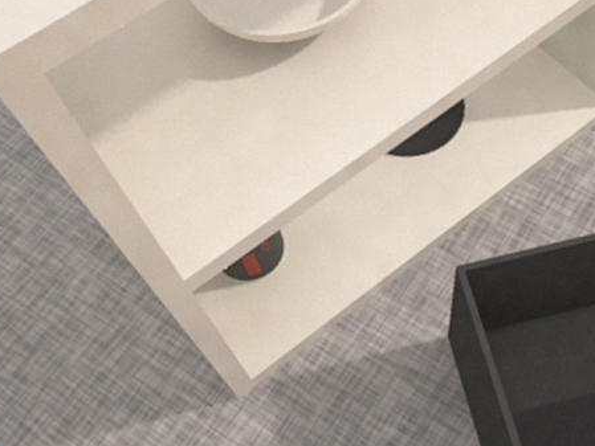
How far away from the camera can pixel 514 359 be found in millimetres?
514

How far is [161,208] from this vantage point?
15.63 inches

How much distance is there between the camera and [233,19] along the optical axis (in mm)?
443

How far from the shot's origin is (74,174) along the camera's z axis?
27.7 cm

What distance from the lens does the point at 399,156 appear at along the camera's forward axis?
59.4 centimetres

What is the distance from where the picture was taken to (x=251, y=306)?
55.0 centimetres

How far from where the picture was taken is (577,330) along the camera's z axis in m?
0.52

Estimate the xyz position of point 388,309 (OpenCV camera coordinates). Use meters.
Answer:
(0.068, 0.064, 0.549)

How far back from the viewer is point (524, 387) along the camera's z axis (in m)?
0.50

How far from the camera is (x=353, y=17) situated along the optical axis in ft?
1.45
